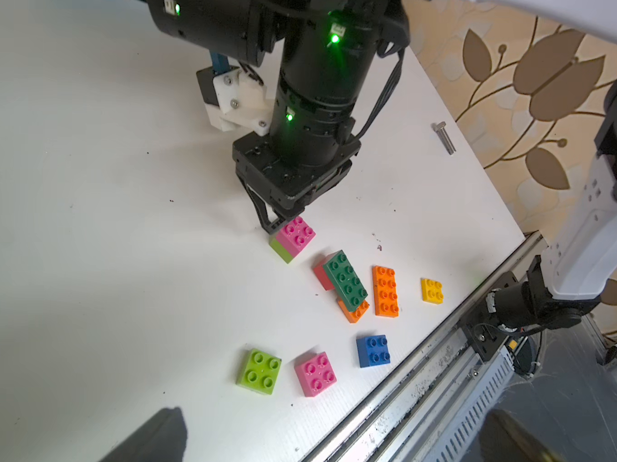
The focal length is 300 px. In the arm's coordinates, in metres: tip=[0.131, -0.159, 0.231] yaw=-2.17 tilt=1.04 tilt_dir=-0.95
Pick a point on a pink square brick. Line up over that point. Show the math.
Pink square brick: at (317, 379)
Where the gripper would land: (204, 420)
Error right in the image ≈ 0.101 m
Error up in the image ≈ 0.035 m
Image right, in the arm's axes = (cos(yaw), sin(yaw)) = (cos(-2.17), sin(-2.17)) = (-0.564, -0.826)
Image up, in the arm's axes = (-sin(yaw), cos(yaw)) = (0.826, -0.564)
Move = error right * image right + error up * image up = 0.101 * (-0.564, -0.826) + 0.035 * (0.826, -0.564) = (-0.028, -0.103) m
Target = tip + move = (0.131, -0.159) + (-0.028, -0.103) = (0.103, -0.262) m
Distance to move = sqrt((-0.028)^2 + (-0.103)^2) = 0.107 m
Lined up before moving (within 0.02 m)? 0.107 >= 0.02, so no
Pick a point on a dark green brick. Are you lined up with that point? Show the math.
Dark green brick: at (350, 291)
Where the gripper would land: (204, 420)
Error right in the image ≈ 0.138 m
Error up in the image ≈ 0.128 m
Image right, in the arm's axes = (cos(yaw), sin(yaw)) = (cos(-2.17), sin(-2.17)) = (-0.564, -0.826)
Image up, in the arm's axes = (-sin(yaw), cos(yaw)) = (0.826, -0.564)
Move = error right * image right + error up * image up = 0.138 * (-0.564, -0.826) + 0.128 * (0.826, -0.564) = (0.028, -0.186) m
Target = tip + move = (0.131, -0.159) + (0.028, -0.186) = (0.159, -0.345) m
Distance to move = sqrt(0.028^2 + (-0.186)^2) = 0.188 m
Lined up (within 0.02 m)? 0.188 >= 0.02, so no
